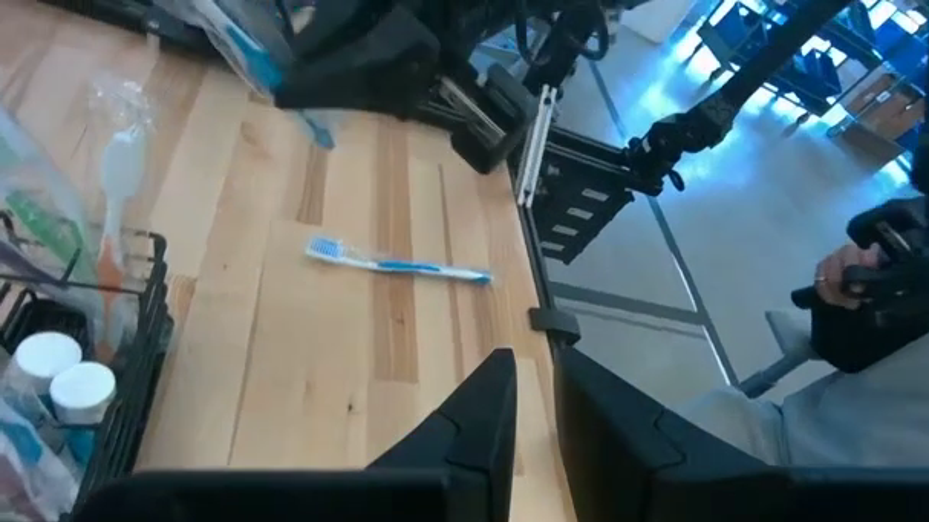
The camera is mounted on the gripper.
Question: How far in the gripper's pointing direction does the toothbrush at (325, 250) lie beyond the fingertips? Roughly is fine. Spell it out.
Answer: three hundred thirty-two millimetres

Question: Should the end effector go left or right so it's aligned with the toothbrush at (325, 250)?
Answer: left

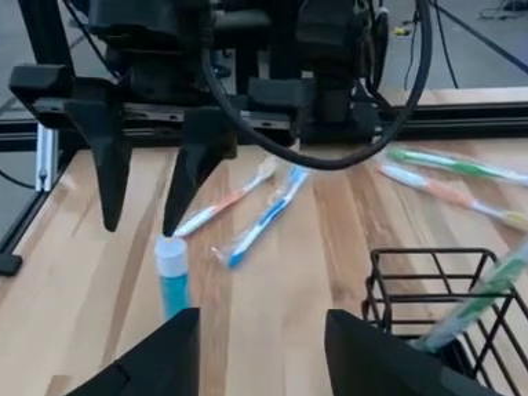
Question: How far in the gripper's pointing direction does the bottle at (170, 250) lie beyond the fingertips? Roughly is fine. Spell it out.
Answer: one hundred ninety-three millimetres

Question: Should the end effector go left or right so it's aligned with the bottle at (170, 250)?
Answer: left

